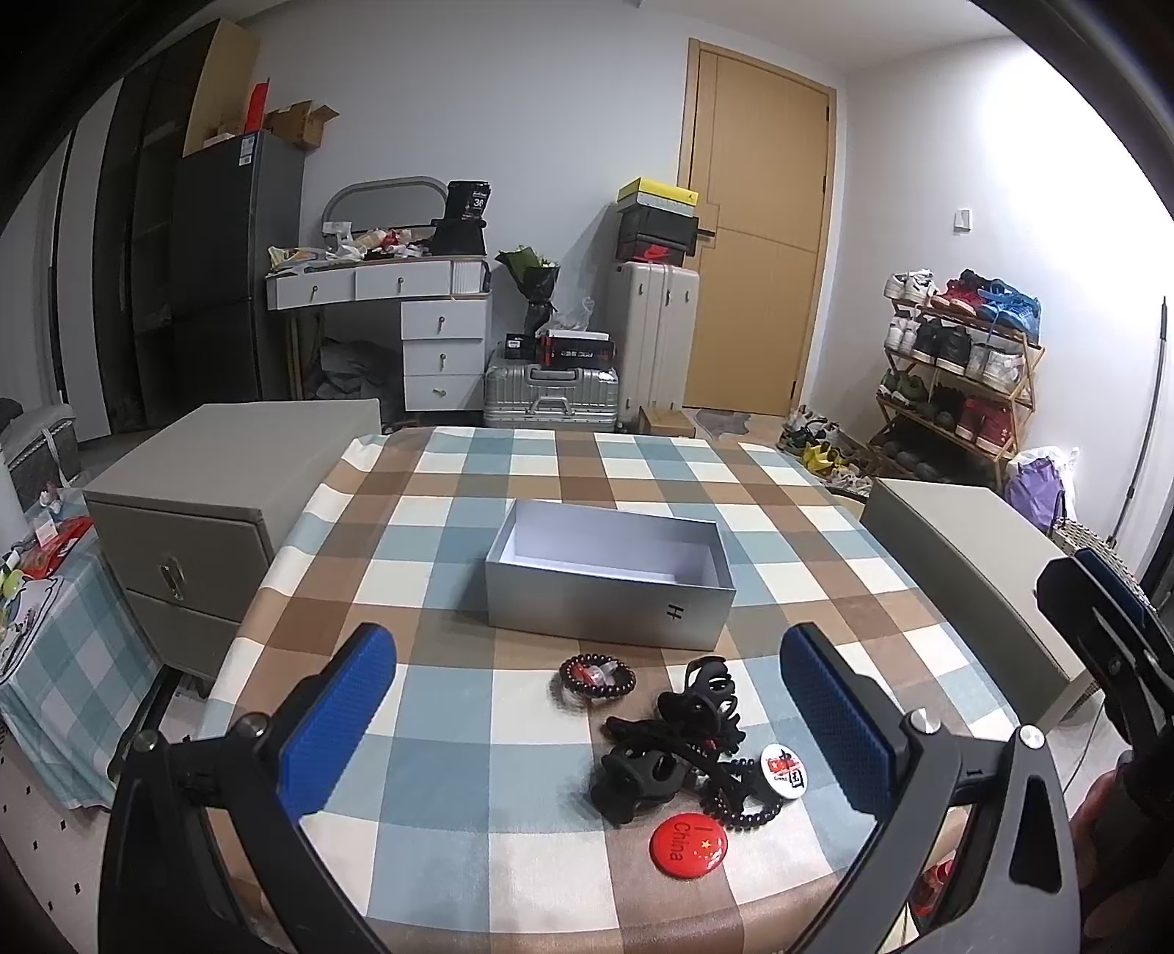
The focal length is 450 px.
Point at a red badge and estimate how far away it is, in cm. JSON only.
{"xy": [687, 846], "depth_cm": 18.7}
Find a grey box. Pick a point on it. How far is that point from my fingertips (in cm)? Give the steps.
Where the fingertips would meet: at (587, 618), depth ≈ 13.1 cm
Grey box: at (564, 577), depth ≈ 31.2 cm
Ahead = object depth - fingertip depth = 31.2 - 13.1 = 18.1 cm
Right of the fingertips ≈ -1.6 cm
Down from the fingertips ≈ 1.9 cm
Total distance = √(ahead² + right² + down²) = √(18.1² + (-1.6)² + 1.9²) = 18.3 cm
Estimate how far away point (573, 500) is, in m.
0.531
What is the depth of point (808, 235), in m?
1.967
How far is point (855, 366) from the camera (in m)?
2.009
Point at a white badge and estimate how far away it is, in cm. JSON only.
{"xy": [784, 773], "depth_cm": 22.4}
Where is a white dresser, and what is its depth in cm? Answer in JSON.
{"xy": [442, 299], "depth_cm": 154.4}
